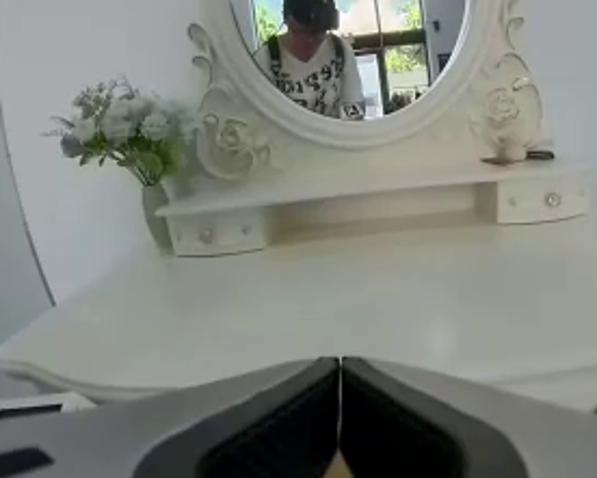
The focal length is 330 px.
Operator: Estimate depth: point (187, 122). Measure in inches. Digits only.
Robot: 21.6
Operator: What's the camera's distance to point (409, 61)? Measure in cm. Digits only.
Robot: 52.1
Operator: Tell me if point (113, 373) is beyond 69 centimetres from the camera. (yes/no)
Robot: No.
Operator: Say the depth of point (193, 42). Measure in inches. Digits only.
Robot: 21.2
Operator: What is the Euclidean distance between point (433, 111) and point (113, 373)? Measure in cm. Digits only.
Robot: 59.4
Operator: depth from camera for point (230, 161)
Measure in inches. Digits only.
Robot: 23.8
